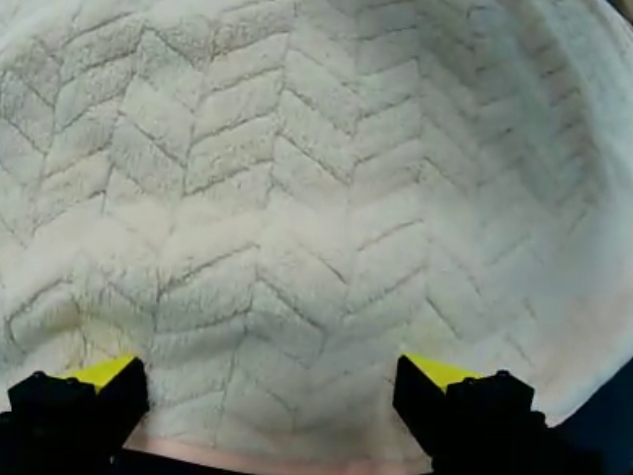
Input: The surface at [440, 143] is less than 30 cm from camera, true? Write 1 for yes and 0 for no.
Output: 1
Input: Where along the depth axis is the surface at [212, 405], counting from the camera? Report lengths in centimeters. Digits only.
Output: 9.3
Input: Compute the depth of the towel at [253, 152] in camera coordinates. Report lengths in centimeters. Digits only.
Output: 9.7
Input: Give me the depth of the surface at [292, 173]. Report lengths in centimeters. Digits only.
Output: 9.9
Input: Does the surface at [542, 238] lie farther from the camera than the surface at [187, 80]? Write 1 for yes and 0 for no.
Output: 1
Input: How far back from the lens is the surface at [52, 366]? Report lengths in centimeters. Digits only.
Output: 8.1
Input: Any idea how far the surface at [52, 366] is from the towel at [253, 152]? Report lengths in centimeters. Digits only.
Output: 9.5
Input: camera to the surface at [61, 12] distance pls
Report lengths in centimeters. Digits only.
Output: 8.0
